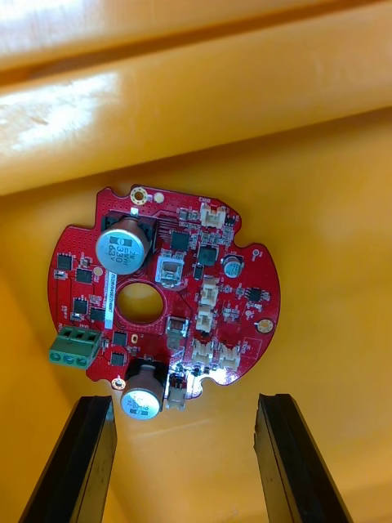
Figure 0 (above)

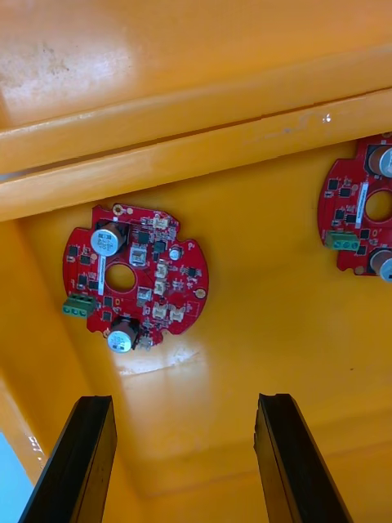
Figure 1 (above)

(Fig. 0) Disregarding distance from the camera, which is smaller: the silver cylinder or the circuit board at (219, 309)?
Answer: silver cylinder
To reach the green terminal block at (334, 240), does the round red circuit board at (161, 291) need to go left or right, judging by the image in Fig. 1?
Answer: right
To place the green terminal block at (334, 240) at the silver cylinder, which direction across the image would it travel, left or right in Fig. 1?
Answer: left
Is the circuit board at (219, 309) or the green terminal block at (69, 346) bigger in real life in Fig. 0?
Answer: circuit board
